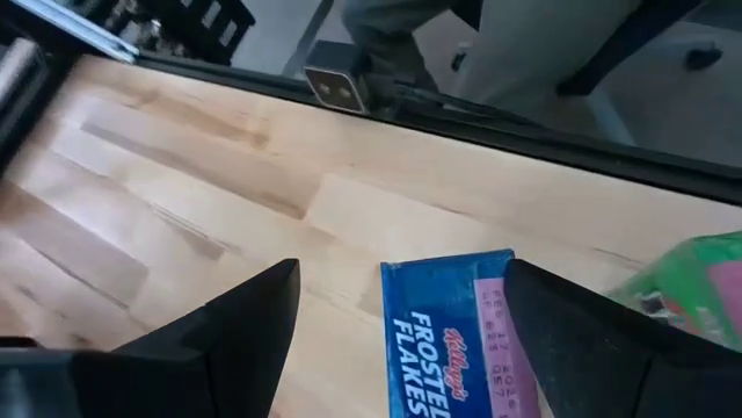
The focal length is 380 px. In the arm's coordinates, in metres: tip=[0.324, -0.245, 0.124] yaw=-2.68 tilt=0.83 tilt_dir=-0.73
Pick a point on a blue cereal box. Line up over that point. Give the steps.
Blue cereal box: at (457, 337)
Going straight down, the gripper lands at: (422, 287)
Error right in the image ≈ 0.009 m
Error up in the image ≈ -0.016 m
Image right, in the arm's axes = (cos(yaw), sin(yaw)) = (cos(-2.68), sin(-2.68)) = (-0.895, -0.445)
Image up, in the arm's axes = (-sin(yaw), cos(yaw)) = (0.445, -0.895)
Move = error right · image right + error up · image up = 0.009 · (-0.895, -0.445) + (-0.016) · (0.445, -0.895) = (-0.015, 0.010) m
Goal = tip + move = (0.324, -0.245) + (-0.015, 0.010) = (0.309, -0.235) m
Length of the move = √((-0.015)² + 0.010²) = 0.018 m
Lined up before moving (within 0.02 m)? 0.018 < 0.02, so yes
